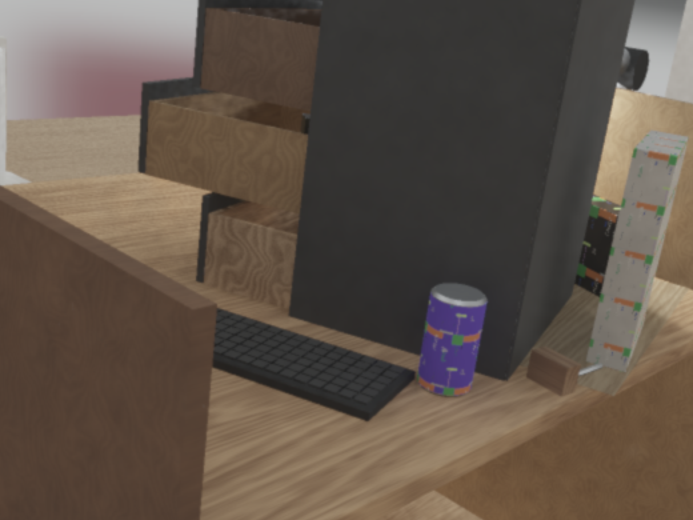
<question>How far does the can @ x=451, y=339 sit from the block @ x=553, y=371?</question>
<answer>About 15.9 cm</answer>
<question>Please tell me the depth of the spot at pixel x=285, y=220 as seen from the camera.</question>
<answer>About 146.2 cm</answer>
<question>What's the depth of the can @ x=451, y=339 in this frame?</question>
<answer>About 102.9 cm</answer>
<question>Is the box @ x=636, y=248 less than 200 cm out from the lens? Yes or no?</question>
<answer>Yes</answer>
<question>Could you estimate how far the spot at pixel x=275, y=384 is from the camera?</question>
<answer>About 102.1 cm</answer>
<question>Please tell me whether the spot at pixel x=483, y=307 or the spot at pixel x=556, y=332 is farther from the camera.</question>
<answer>The spot at pixel x=556, y=332</answer>
